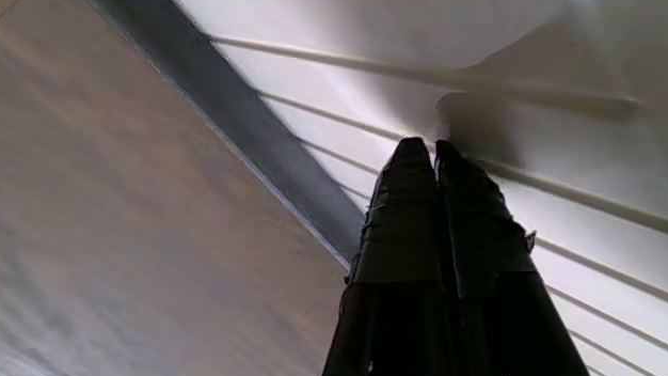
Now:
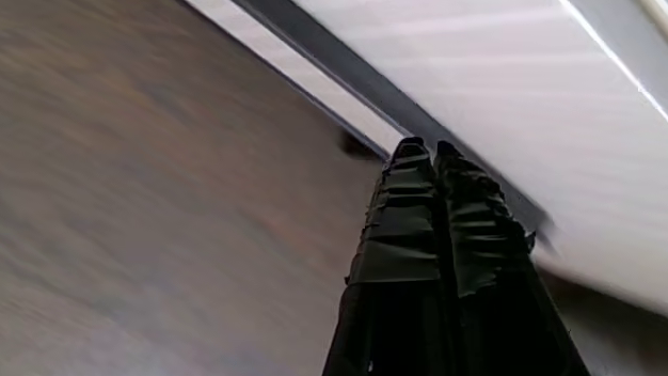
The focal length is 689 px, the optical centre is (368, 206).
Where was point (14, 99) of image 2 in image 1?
[57, 156]
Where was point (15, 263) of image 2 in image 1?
[14, 333]
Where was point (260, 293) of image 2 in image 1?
out of view
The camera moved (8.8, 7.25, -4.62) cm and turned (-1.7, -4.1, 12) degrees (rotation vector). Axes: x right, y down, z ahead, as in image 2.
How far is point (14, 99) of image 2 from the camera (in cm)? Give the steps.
Same point in image 1: (57, 156)
Lens distortion: small
Without the rotation = (57, 156) rotated by (1.7, 4.1, -12) degrees = (108, 196)
Disparity in y = 196 - 99 = 97 px
Pixels from centre = 196 - 206 = -10 px
Depth = (focal length * move down - pixels from centre * move ahead) / disparity = (689 * 7.25 - (-10) * (-4.62)) / 97 = (4995.25 - 46.2) / 97 = 4949.05 / 97 = 51.0 cm
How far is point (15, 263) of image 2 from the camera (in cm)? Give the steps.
Same point in image 1: (14, 333)
Lens distortion: small
Without the rotation = (14, 333) rotated by (1.7, 4.1, -12) degrees = (106, 371)
Disparity in y = 371 - 263 = 108 px
Pixels from centre = 371 - 206 = 165 px
Depth = (focal length * move down - pixels from centre * move ahead) / disparity = (689 * 7.25 - 165 * (-4.62)) / 108 = (4995.25 - (-762.3)) / 108 = 5757.55 / 108 = 53.3 cm
